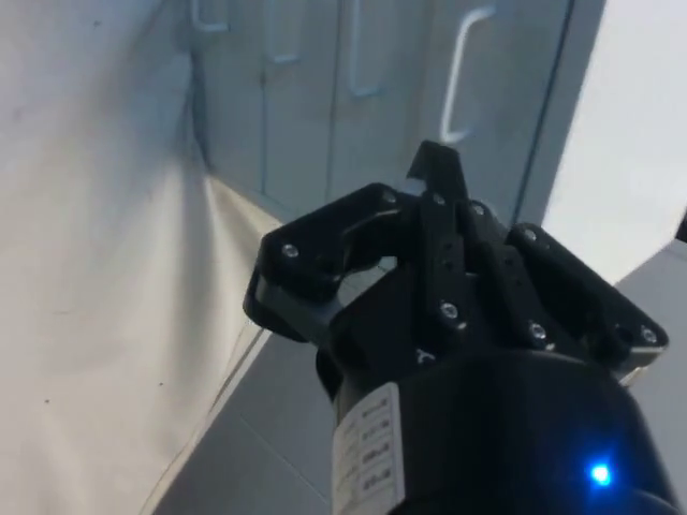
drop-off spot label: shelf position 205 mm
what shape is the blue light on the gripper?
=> small and roundish
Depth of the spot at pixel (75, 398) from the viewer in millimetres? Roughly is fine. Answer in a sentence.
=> From the viewpoint of this photo, the spot at pixel (75, 398) is 634 millimeters away.
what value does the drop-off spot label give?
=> the label gives 205 mm.
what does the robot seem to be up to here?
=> maybe reaching toward a drawer handle
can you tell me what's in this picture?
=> a black robot gripper with a glowing blue light is in front of a grey cabinet with pale handles, with a cream-coloured cloth off to the left.
